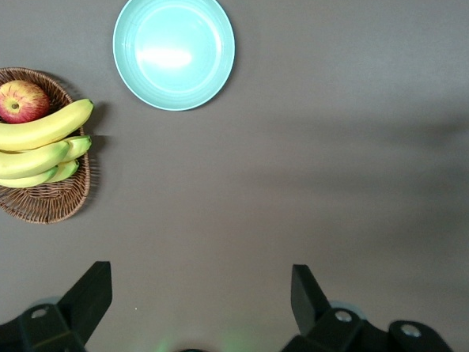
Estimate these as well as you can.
- the mint-green plate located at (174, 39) L/R of the fingertips: left
- Wrist-cam up/down from the tool axis toward the mint-green plate: up
- gripper approach offset of the mint-green plate (mm): 366
